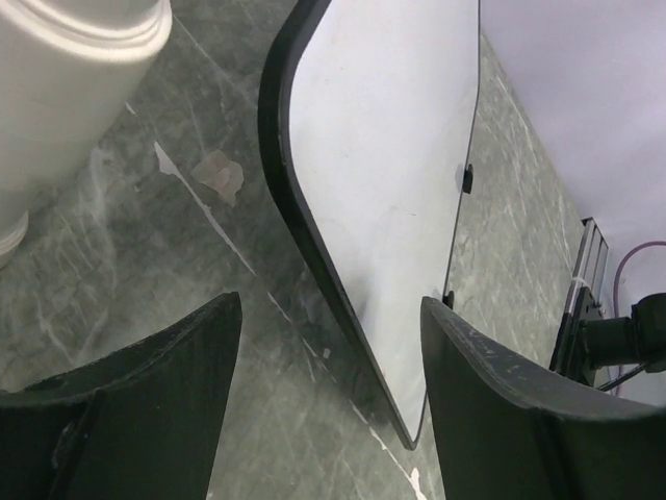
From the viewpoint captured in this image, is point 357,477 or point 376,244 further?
point 357,477

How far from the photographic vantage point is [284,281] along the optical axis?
0.309 m

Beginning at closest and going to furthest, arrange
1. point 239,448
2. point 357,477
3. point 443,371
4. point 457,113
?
point 443,371 → point 239,448 → point 357,477 → point 457,113

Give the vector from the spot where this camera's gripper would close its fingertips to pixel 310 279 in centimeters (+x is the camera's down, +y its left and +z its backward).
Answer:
(0.3, 1.5, -17.6)

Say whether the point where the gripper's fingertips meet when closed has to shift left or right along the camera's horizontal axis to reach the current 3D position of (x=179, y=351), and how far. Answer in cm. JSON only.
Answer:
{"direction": "left", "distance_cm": 3.2}

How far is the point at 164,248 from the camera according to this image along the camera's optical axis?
0.850 feet

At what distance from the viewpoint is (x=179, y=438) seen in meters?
0.096

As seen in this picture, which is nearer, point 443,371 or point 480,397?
point 480,397

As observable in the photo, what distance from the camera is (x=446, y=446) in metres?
0.104

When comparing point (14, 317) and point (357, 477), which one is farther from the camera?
point (357, 477)

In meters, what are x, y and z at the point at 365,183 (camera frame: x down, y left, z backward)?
(-0.023, -0.012, -0.156)

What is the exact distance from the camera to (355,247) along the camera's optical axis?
15.2 centimetres

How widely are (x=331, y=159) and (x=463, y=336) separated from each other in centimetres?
5.9

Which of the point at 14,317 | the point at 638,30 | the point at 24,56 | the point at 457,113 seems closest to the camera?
the point at 24,56

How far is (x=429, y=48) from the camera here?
24.2 cm

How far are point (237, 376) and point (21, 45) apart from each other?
0.223 m

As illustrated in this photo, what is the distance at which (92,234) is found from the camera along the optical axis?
0.236 m

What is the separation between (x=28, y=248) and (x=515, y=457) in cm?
23.1

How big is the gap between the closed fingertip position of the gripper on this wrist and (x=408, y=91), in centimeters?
11.2

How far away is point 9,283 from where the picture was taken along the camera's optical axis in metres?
0.207

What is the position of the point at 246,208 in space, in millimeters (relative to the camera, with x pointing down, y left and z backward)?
(-27, 58, -303)

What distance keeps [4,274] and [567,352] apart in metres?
0.594

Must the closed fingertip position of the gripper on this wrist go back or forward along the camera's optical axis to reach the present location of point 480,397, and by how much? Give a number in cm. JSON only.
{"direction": "back", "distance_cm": 7.0}

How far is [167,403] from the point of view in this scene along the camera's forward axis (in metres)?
0.089

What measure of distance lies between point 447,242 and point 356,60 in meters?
0.272

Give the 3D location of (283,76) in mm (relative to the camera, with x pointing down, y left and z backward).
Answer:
(-37, 10, -95)

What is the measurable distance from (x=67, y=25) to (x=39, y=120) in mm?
25
